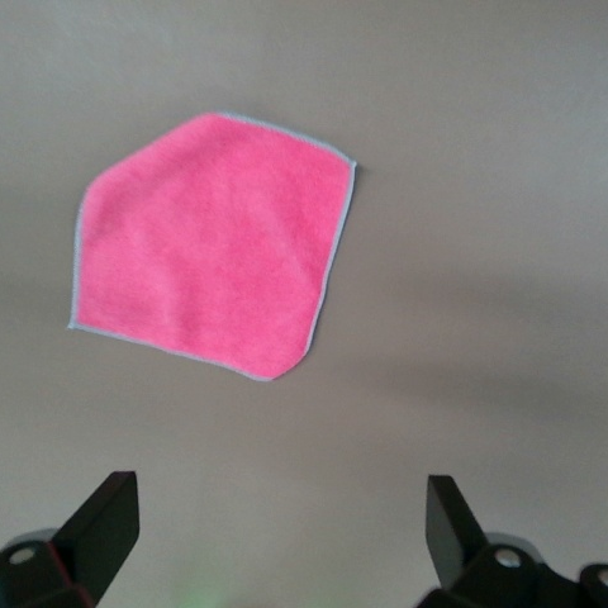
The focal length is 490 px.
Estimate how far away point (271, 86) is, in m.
0.417
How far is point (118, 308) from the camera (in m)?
0.482
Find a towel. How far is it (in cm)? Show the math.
Pixel: (208, 233)
Endpoints: (82, 201), (330, 270)
Span in pixels = sqrt((330 - 82)**2 + (270 - 201)**2) = 257 px
Physical span ~ 23.8 cm
Distance from the camera = focal length * physical span / span in pixels = 490 * 23.8 / 257 = 45.4 cm
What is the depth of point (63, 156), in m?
0.440
